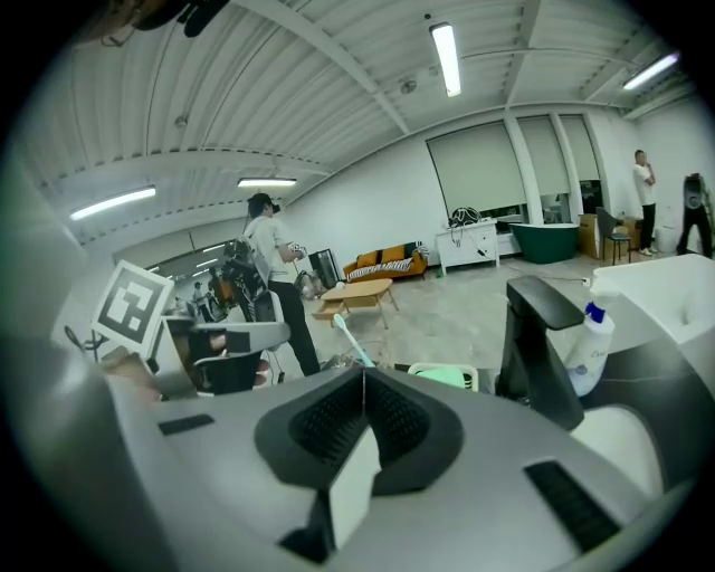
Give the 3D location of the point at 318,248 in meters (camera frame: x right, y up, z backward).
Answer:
(-1.235, 1.038, -4.711)

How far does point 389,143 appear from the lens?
105.98 inches

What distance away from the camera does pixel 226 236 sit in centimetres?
342.8

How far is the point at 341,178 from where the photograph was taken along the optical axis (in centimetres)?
366.8

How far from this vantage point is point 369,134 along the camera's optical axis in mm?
2563

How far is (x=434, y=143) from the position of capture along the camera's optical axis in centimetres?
259.7

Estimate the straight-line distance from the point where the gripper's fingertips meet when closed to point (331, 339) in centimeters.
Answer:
204.6

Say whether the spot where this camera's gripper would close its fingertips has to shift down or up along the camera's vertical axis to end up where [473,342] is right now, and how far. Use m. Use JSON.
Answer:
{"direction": "down", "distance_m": 0.434}

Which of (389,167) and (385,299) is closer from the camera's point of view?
(385,299)

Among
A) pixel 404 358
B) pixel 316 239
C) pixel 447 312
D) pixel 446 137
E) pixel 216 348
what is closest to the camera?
pixel 216 348

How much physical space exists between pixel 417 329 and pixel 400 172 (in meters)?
3.11

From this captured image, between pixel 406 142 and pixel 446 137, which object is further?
pixel 406 142

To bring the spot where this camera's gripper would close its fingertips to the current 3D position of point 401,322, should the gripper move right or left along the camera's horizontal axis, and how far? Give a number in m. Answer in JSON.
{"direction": "right", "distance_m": 0.470}

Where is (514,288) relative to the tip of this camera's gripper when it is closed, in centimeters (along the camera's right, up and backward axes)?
(18.2, 4.8, -4.9)

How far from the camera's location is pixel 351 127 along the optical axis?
7.324 feet

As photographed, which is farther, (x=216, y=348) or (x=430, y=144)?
(x=430, y=144)

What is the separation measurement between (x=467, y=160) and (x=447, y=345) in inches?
131.24

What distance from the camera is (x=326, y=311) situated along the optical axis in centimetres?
200.1

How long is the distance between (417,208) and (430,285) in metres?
1.68

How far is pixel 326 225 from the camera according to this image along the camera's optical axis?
4319 mm

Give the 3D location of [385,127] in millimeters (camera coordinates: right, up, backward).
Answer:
(444, 2902, -2444)

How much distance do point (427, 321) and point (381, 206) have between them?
2.79 meters

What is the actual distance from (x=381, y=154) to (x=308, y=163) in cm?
153.7

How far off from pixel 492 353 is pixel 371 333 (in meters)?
1.21

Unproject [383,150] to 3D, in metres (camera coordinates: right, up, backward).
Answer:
(0.462, 2.857, -3.019)

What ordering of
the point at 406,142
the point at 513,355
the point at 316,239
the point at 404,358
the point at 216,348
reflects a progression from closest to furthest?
the point at 216,348, the point at 513,355, the point at 404,358, the point at 406,142, the point at 316,239

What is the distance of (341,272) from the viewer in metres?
4.63
